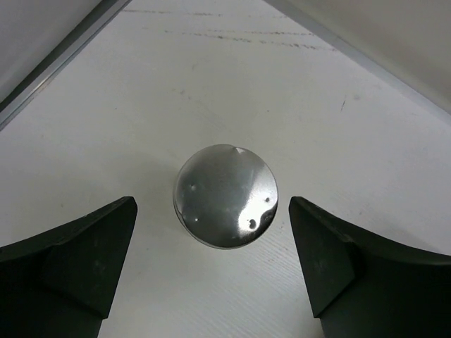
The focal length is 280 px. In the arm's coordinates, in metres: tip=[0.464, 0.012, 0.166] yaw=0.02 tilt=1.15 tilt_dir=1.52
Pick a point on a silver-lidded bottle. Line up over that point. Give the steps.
Silver-lidded bottle: at (226, 196)
Going straight down, the gripper lands at: (211, 203)
Error right in the picture ≈ 0.008 m
Error up in the picture ≈ 0.004 m
Picture right, in the arm's axes = (cos(yaw), sin(yaw)) = (cos(0.02), sin(0.02)) = (1.000, 0.020)
Picture up, in the arm's axes = (-sin(yaw), cos(yaw)) = (-0.020, 1.000)
Move = error right * picture right + error up * picture up = 0.008 * (1.000, 0.020) + 0.004 * (-0.020, 1.000) = (0.008, 0.004) m
New position = tip + move = (0.464, 0.012) + (0.008, 0.004) = (0.472, 0.016) m
Distance to move = sqrt(0.008^2 + 0.004^2) = 0.009 m
Lined up before the move (within 0.02 m)? 0.009 < 0.02, so yes
